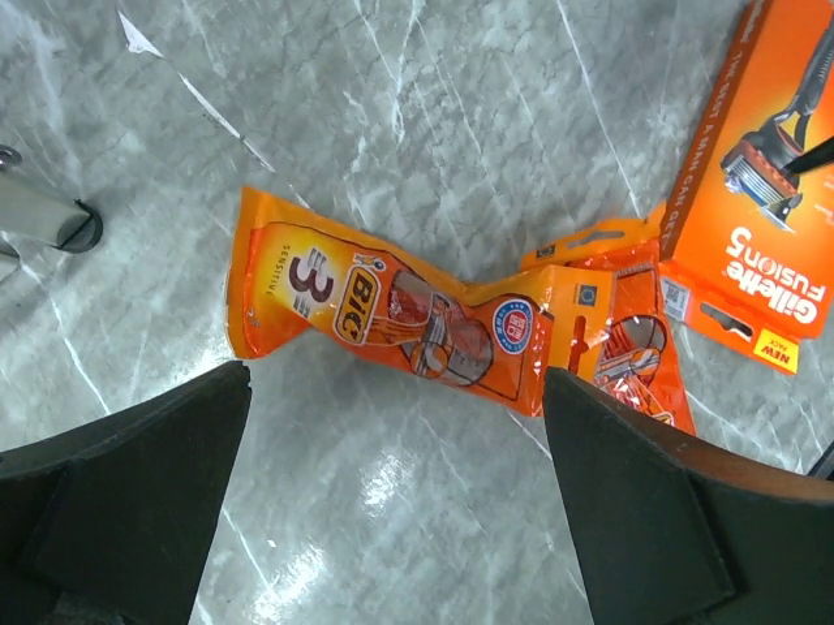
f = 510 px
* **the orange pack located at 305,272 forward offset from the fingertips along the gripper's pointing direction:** 6.6 centimetres
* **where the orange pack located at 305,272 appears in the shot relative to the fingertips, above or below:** above
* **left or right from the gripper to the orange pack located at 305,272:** left
